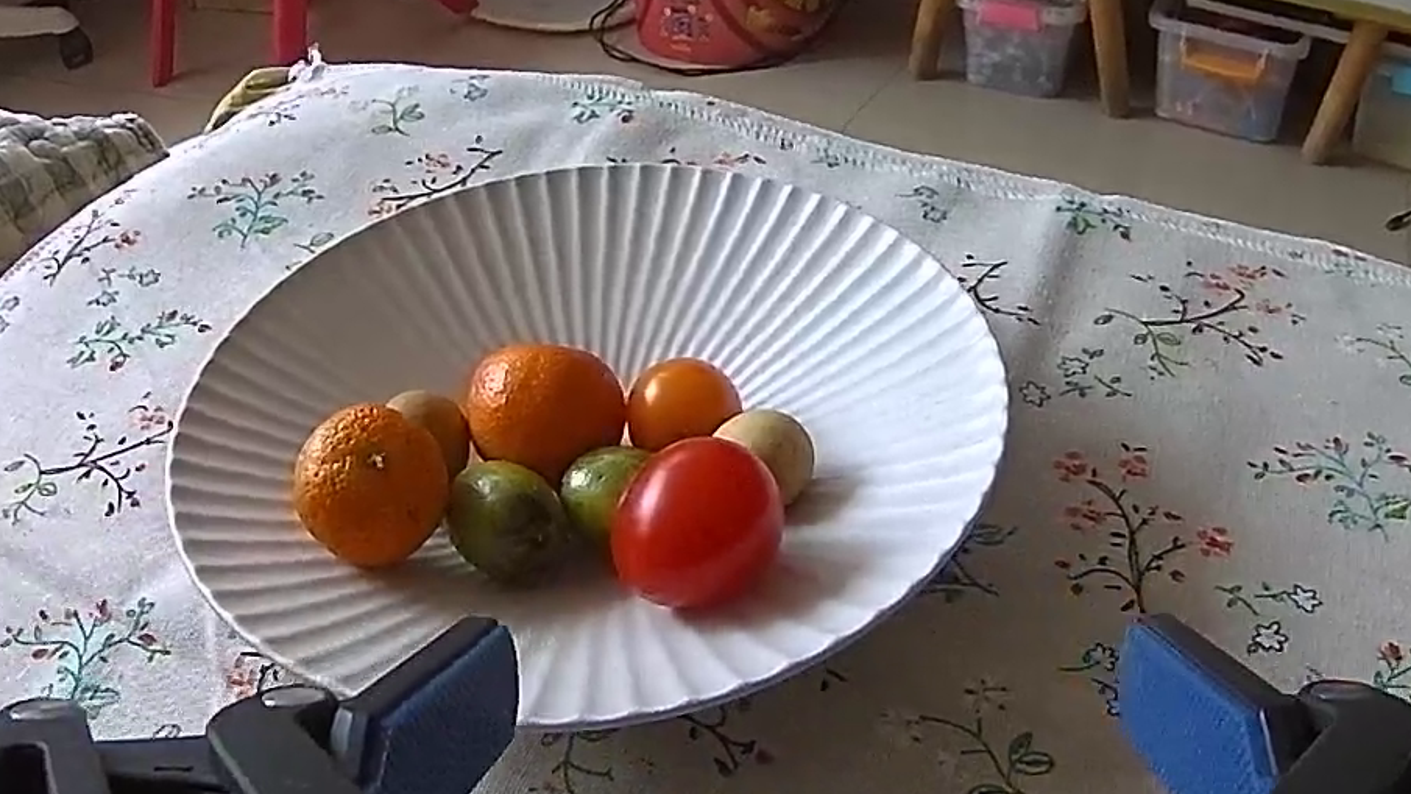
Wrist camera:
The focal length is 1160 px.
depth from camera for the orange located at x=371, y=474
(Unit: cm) Around 24.0 cm.
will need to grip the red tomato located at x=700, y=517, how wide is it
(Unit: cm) 3.3 cm
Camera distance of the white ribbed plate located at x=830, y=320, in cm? Close to 32.2 cm.
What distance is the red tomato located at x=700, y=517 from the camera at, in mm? 235 mm.
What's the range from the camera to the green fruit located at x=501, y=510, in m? Somewhere near 0.254 m.
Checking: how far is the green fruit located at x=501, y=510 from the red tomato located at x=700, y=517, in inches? Estimated: 2.0 in.
